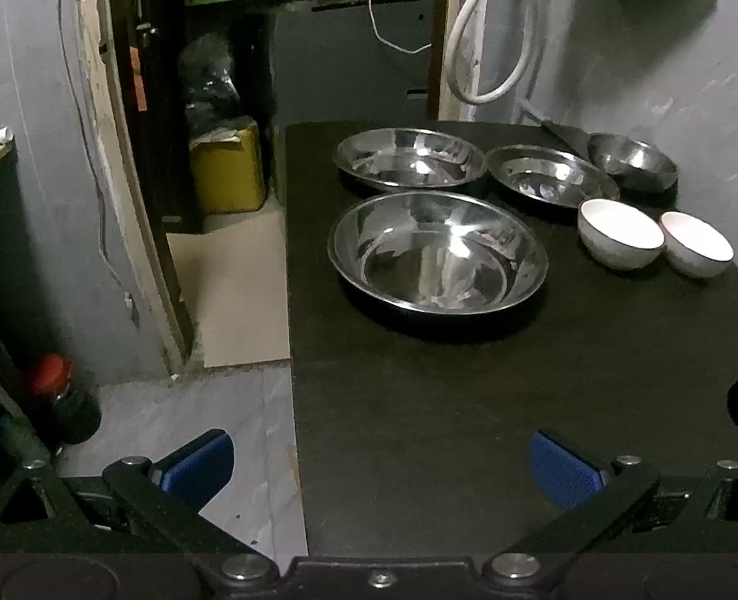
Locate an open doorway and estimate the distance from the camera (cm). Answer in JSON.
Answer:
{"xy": [229, 205], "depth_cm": 182.4}

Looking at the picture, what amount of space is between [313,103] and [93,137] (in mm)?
625

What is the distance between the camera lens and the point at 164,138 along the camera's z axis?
149.3 centimetres

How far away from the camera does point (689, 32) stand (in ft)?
1.300

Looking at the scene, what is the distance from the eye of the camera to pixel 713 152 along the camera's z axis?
0.414 m

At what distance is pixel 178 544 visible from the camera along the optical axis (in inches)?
2.45

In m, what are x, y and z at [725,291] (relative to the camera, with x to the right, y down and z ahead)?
(0.357, -0.013, 0.361)

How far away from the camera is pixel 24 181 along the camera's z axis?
0.760 m

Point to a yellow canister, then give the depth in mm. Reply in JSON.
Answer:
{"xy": [228, 175], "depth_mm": 1725}

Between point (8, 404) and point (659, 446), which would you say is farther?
point (8, 404)

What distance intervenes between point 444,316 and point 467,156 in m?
0.278

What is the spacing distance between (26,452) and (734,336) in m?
1.343

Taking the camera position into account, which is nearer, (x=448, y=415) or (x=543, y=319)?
(x=448, y=415)

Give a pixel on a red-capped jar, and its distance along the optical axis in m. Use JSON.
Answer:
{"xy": [63, 397], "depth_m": 0.946}

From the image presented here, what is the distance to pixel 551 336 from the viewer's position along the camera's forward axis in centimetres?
30.9

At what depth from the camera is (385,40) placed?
1107mm

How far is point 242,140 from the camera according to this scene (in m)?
1.625

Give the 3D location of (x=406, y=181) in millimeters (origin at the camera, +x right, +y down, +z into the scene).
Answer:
(40, -128, 489)

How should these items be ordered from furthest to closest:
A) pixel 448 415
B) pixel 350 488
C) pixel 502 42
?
pixel 502 42
pixel 448 415
pixel 350 488

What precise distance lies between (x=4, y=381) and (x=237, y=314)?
751 millimetres
